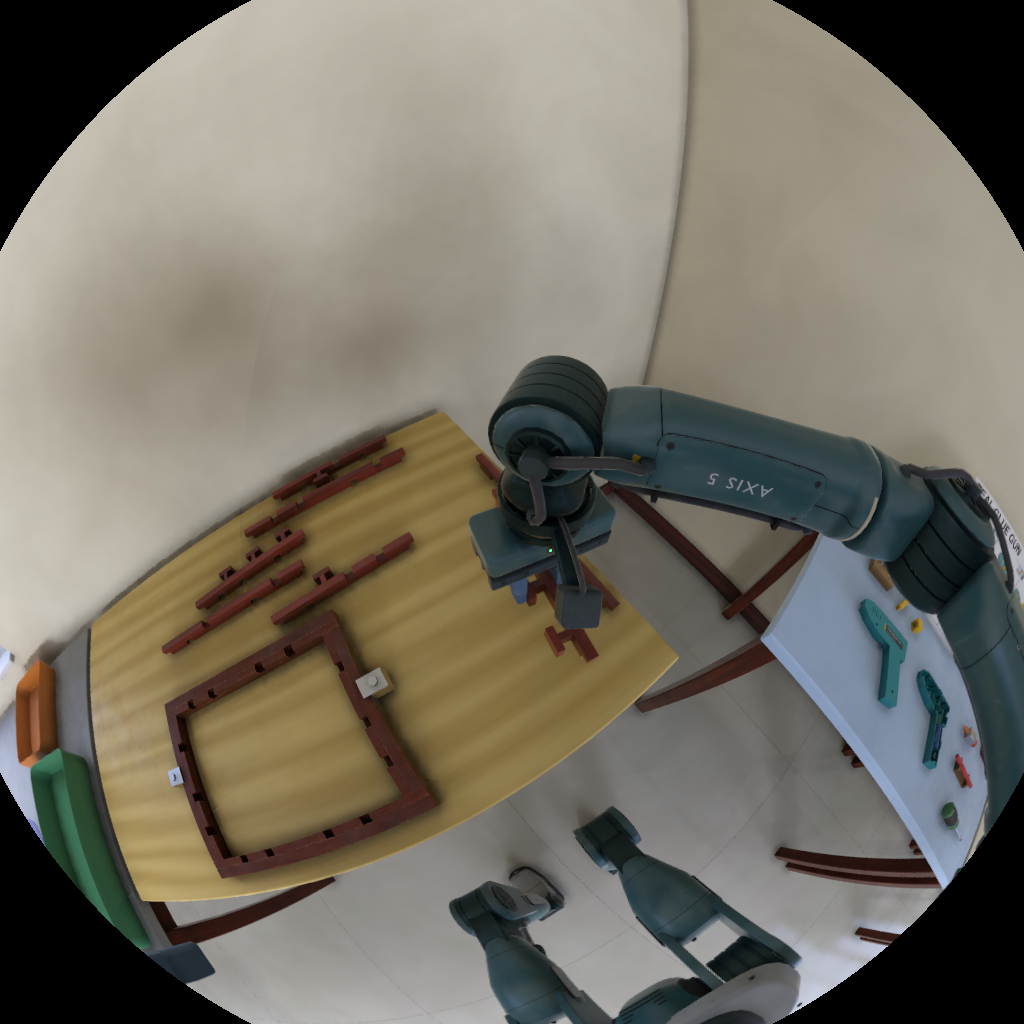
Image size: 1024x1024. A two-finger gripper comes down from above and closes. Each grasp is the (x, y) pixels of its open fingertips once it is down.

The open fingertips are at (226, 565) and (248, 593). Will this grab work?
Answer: Yes

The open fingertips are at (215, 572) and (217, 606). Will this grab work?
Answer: No

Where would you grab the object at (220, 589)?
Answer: [[233, 561], [245, 593]]

